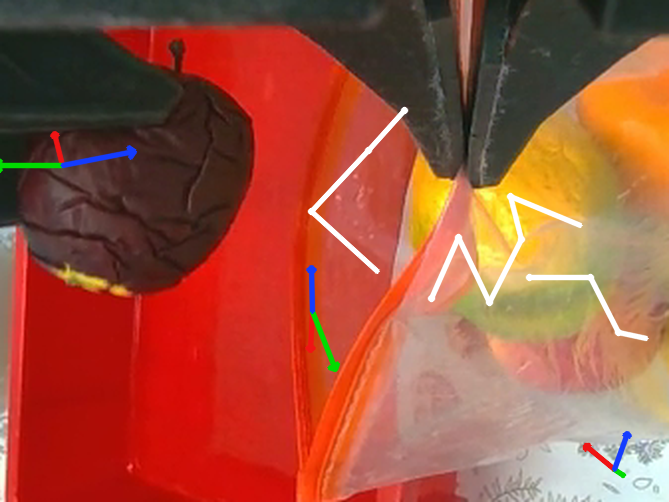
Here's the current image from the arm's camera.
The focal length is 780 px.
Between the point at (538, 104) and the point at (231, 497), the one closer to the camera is the point at (538, 104).
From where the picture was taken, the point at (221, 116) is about 9.3 inches away.
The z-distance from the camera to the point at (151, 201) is 8.8 inches.
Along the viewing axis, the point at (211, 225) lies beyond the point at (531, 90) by 5.6 inches.
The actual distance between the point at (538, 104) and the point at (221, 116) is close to 5.9 inches.
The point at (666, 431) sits 12.1 inches from the camera.
